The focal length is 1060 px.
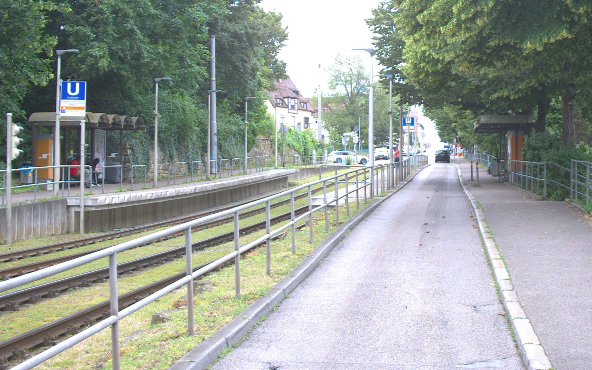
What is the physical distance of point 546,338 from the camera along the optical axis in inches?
341

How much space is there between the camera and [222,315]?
1010 cm

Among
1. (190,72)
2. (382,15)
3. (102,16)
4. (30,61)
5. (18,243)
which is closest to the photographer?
(18,243)

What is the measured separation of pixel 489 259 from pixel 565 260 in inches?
51.0

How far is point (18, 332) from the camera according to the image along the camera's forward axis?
12.1 metres

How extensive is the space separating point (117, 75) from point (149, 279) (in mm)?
21550

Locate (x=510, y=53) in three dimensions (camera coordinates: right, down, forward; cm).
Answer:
(420, -247, 2056)

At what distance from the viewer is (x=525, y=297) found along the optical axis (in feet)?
36.1

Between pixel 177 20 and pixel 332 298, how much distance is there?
129 ft

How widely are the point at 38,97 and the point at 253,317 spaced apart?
28215 millimetres

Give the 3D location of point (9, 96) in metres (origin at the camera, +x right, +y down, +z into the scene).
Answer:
(-9.36, -2.77, 34.75)

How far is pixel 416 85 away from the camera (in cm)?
4578

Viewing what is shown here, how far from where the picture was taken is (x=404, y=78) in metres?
46.6

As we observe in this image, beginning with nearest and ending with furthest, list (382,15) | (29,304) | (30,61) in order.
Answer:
(29,304)
(30,61)
(382,15)

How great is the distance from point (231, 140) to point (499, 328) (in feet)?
168

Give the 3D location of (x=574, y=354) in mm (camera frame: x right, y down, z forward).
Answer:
(2134, 1307, 8035)

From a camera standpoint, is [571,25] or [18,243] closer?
[571,25]

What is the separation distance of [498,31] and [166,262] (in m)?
8.06

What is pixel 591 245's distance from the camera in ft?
51.6

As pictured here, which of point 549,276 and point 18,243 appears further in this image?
point 18,243

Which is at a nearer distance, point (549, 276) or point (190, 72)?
point (549, 276)

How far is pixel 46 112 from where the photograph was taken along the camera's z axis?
139 feet

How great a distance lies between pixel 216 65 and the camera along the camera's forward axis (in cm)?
6123
